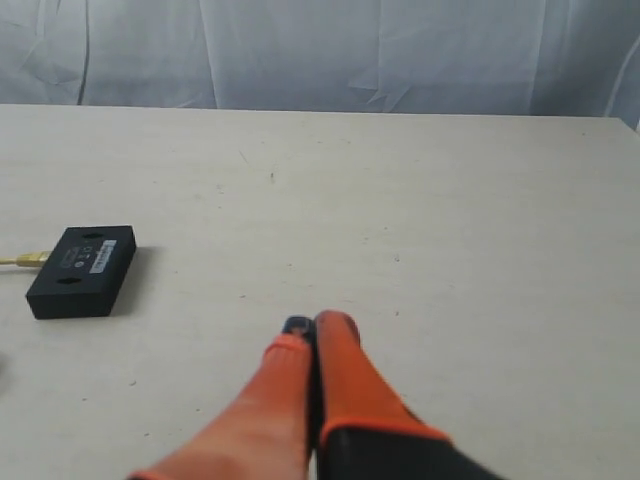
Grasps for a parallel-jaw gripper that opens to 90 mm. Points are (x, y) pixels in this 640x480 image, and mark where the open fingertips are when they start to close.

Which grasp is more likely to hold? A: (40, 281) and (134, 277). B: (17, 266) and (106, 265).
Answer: A

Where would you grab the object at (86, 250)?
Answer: [[30, 277], [146, 279]]

